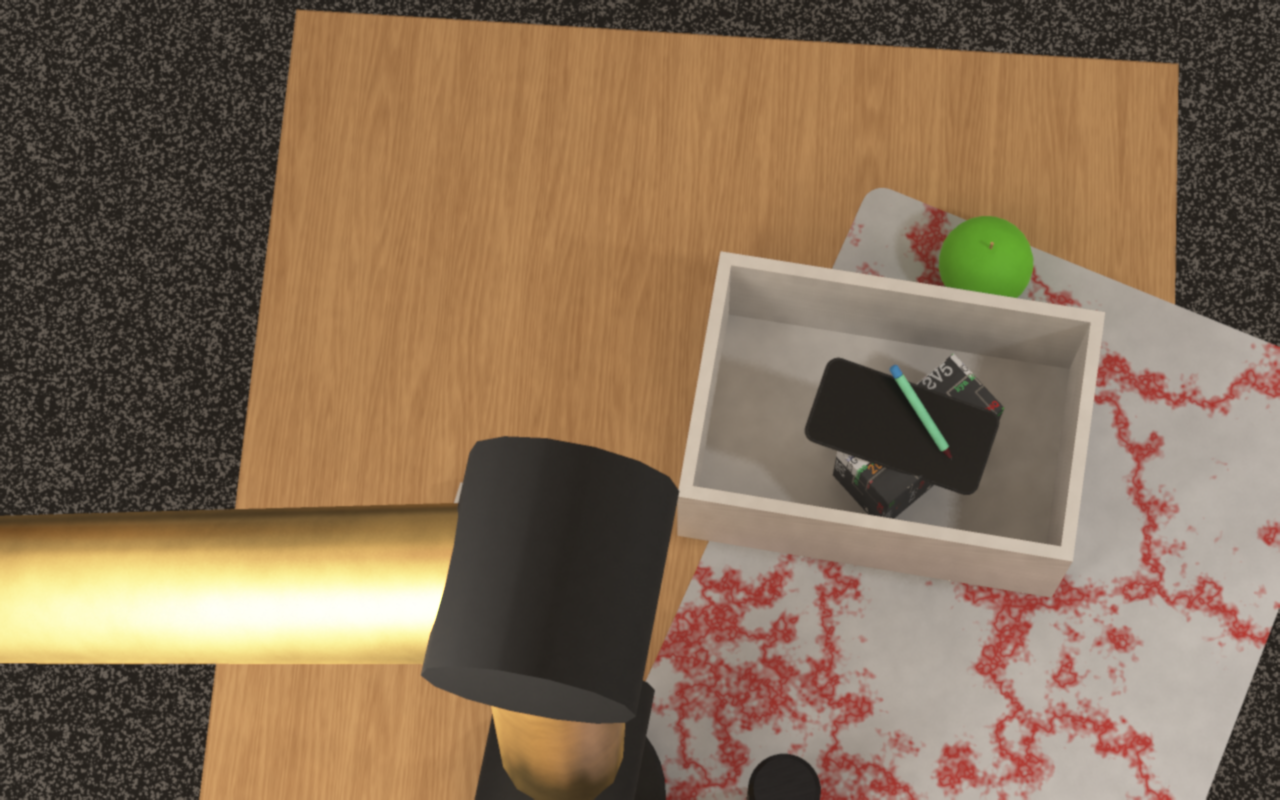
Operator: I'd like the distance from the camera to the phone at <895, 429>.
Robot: approx. 206 cm
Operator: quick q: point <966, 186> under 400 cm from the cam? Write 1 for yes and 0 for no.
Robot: 1
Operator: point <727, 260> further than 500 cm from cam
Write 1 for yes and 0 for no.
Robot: 0
